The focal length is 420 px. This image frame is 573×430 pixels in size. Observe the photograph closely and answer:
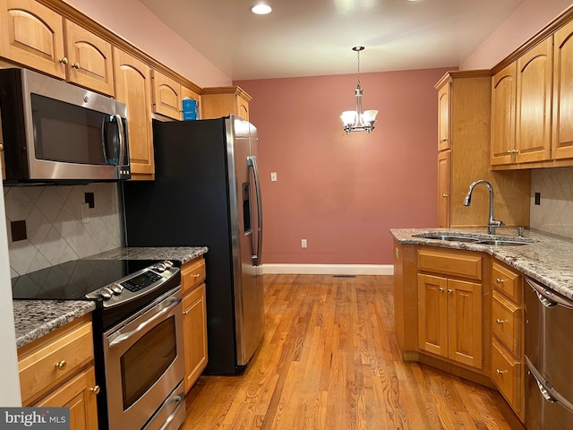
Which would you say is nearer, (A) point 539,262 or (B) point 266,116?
(A) point 539,262

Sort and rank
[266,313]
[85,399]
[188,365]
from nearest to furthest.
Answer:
1. [85,399]
2. [188,365]
3. [266,313]

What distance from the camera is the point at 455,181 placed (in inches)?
133

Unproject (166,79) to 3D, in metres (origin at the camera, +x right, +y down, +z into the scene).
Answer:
(-0.85, -0.95, 2.92)

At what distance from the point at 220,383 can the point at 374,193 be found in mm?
3450

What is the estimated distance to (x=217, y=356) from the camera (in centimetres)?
279

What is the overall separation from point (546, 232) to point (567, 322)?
5.54 ft

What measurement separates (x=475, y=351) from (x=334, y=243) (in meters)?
3.14

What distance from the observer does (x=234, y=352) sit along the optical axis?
2.78 m

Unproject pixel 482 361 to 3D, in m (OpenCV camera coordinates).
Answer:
(1.18, 0.88, 2.50)

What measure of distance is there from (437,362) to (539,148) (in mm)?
1530

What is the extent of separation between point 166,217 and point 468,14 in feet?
9.81

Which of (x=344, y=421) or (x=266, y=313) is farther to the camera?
(x=266, y=313)

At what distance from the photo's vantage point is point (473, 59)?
4.58 metres

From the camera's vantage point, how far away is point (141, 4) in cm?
315

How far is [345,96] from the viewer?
5406 mm

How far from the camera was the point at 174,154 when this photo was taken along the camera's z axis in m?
2.69

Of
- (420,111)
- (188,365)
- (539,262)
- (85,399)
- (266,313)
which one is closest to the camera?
(85,399)

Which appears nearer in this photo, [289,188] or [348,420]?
[348,420]

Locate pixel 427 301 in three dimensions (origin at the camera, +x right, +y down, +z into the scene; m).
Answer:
(0.94, 0.58, 2.78)

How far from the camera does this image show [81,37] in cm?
195

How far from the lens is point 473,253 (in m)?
2.51

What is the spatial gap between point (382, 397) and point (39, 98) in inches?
91.7
